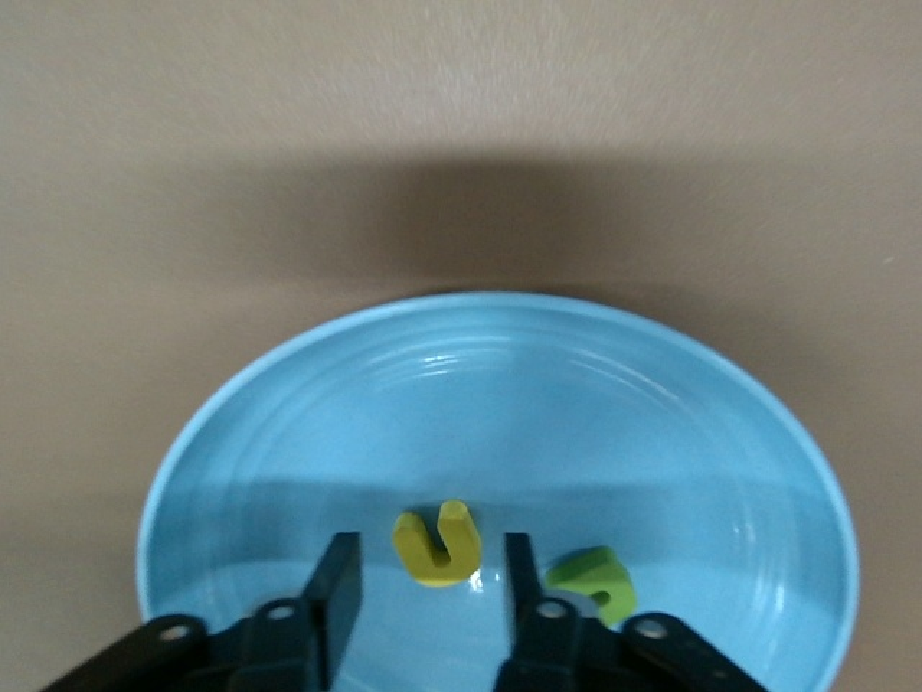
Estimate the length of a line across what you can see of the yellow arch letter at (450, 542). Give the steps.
True span ≈ 2.4 cm
Edges: (401, 556), (479, 534)
Apparent span = √((479 - 401)² + (556 - 534)²) = 81 px
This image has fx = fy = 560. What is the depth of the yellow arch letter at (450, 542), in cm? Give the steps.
Distance from the camera = focal length × true span / apparent span = 560 × 2.4 / 81 = 16.6 cm
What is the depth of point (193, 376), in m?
0.160
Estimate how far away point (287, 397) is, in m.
0.145
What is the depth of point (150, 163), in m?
0.140
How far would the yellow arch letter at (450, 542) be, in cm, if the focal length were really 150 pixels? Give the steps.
Distance from the camera = focal length × true span / apparent span = 150 × 2.4 / 81 = 4.4 cm
